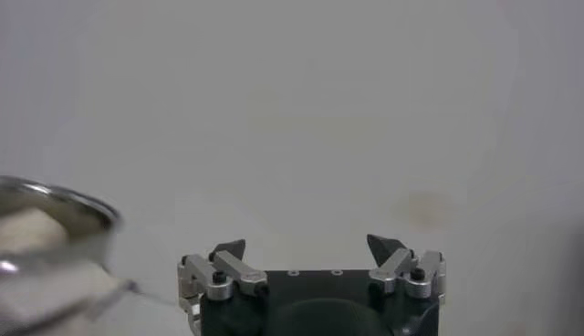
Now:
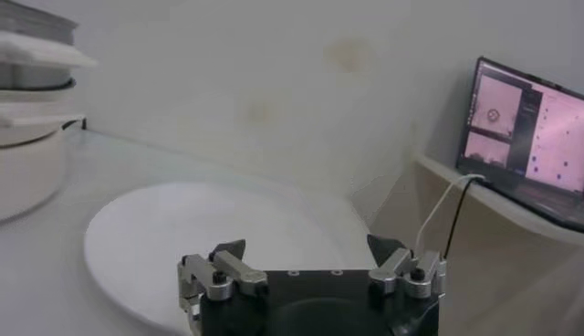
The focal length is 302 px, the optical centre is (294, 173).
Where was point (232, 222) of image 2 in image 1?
out of view
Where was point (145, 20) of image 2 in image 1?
[205, 183]
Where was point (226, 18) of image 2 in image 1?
[283, 177]
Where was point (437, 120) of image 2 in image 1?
[561, 286]
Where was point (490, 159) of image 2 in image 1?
out of view
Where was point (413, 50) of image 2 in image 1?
[507, 199]
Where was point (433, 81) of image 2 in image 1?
[543, 235]
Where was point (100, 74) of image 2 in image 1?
[157, 235]
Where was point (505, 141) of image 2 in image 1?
out of view
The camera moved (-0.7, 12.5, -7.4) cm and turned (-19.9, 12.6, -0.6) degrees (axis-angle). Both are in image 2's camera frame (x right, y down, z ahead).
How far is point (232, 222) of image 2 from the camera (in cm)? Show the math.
Match in image 1: out of view, so can't triangulate
Estimated depth: about 46.6 cm
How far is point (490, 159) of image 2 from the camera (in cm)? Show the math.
Match in image 1: out of view, so can't triangulate
Estimated depth: about 66.2 cm
